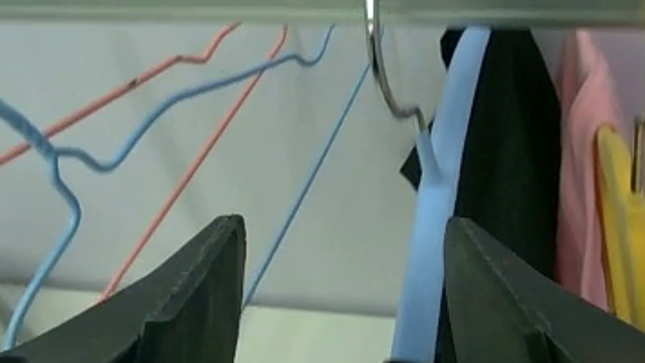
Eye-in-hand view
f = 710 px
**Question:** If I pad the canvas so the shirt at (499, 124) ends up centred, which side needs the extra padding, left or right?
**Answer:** right

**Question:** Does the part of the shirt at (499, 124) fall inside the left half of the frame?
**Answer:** no

